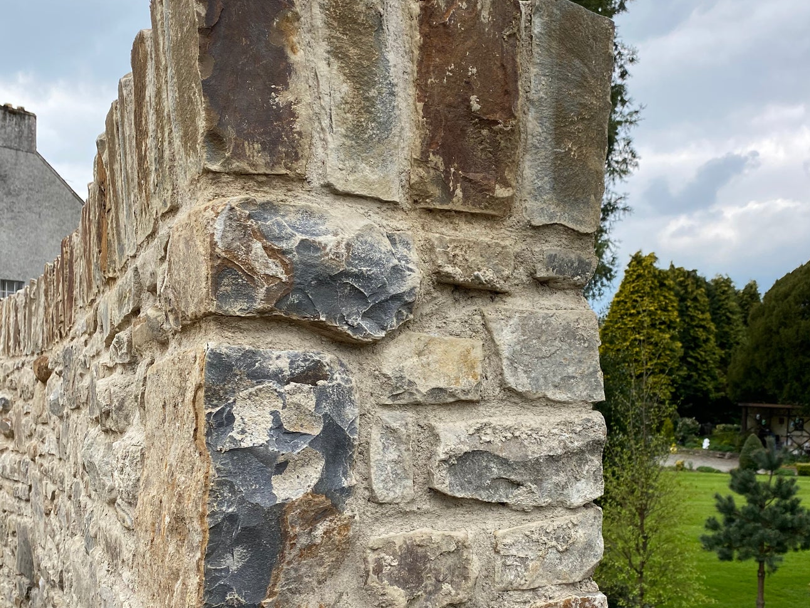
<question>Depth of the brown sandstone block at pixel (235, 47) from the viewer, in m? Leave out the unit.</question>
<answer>1.33</answer>
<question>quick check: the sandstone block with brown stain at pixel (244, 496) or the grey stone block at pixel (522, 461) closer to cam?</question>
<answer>sandstone block with brown stain</answer>
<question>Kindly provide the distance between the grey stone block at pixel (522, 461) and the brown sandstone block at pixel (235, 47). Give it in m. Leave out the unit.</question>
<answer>0.63</answer>
